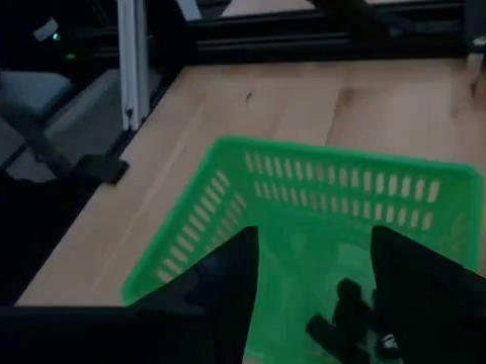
> How far is the green tray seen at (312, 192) beyond where the jaws currently end, along the gripper axis? Use a full sentence.
Counting only the direction the gripper points, the green tray is ahead of the jaw tips by 3.9 in.
> Is the robot's tool lined up with the green tray, allowing 1.4 in of error?
Yep.
